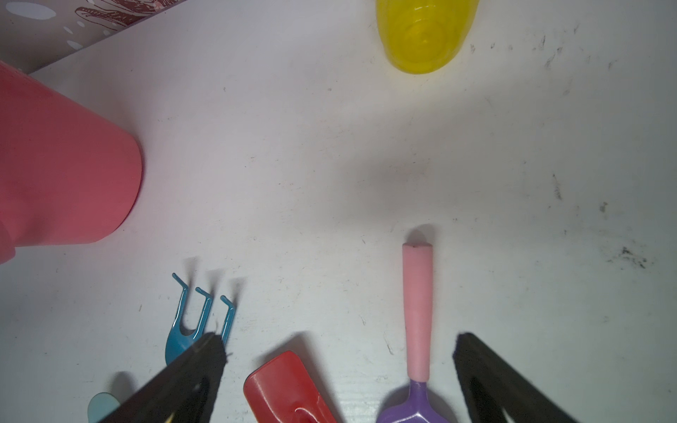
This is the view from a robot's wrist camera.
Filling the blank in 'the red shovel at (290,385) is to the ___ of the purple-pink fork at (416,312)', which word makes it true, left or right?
left
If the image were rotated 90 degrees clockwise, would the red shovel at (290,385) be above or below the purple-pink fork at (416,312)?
above
